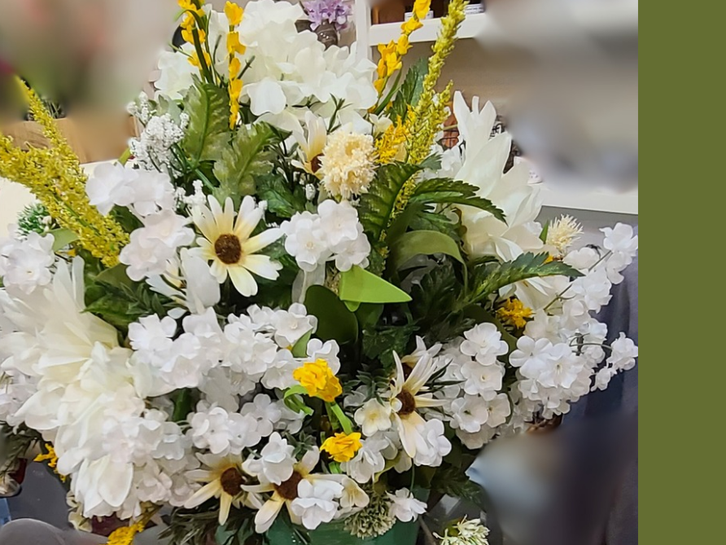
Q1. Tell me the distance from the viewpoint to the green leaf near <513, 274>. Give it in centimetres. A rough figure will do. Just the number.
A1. 85

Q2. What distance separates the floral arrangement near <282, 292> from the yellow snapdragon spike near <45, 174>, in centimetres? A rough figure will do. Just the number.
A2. 19

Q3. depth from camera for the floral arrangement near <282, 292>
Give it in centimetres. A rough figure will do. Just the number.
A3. 86

